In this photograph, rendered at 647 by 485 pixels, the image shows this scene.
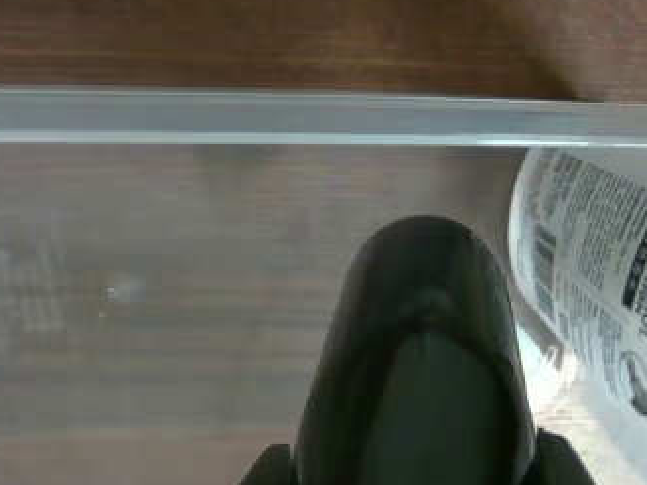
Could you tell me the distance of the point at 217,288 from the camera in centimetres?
20.6

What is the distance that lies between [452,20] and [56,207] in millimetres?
128

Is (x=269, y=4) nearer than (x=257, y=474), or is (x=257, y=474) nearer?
(x=257, y=474)

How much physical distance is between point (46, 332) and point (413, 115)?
0.523ft

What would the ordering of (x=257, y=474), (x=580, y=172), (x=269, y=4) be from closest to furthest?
(x=257, y=474) < (x=580, y=172) < (x=269, y=4)

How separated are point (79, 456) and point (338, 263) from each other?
112 millimetres

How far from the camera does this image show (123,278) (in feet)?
0.67

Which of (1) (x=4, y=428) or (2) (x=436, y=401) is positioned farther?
(1) (x=4, y=428)

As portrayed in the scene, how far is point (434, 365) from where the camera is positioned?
90mm

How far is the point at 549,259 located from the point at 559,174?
24mm

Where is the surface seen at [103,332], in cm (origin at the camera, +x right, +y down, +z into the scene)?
(-6.9, 2.8, 20.9)

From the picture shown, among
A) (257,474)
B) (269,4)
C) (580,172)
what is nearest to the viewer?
(257,474)

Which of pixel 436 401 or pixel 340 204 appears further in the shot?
pixel 340 204

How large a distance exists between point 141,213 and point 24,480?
10.6 cm

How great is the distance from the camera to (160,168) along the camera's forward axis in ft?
0.63

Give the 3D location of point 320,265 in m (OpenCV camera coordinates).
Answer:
(0.000, 0.007, 0.206)

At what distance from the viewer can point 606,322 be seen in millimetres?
137

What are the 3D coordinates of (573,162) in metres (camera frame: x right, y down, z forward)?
(0.067, -0.021, 0.165)

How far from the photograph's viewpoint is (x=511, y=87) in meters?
0.19

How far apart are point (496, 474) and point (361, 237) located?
127mm

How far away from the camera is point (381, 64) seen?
0.608 ft

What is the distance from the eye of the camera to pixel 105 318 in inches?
8.18

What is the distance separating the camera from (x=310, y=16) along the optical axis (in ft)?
0.59
